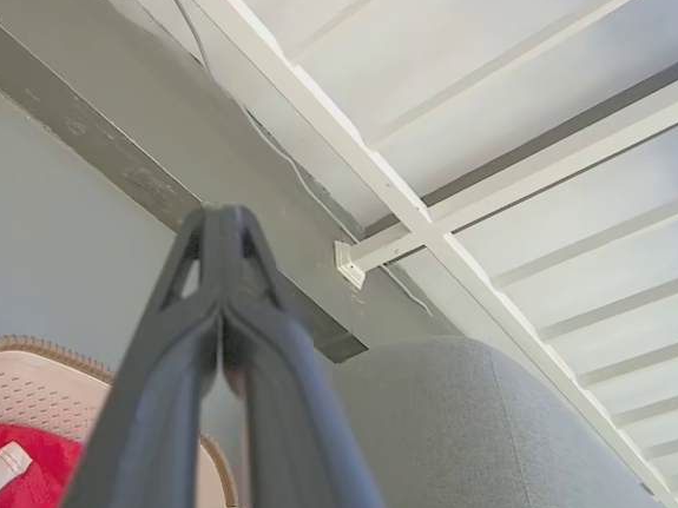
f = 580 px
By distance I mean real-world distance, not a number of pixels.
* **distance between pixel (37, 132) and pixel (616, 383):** 47.3 inches
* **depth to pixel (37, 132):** 25.7 inches
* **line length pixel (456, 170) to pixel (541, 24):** 11.5 inches
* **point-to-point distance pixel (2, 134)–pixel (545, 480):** 26.4 inches
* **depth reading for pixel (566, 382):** 50.3 inches
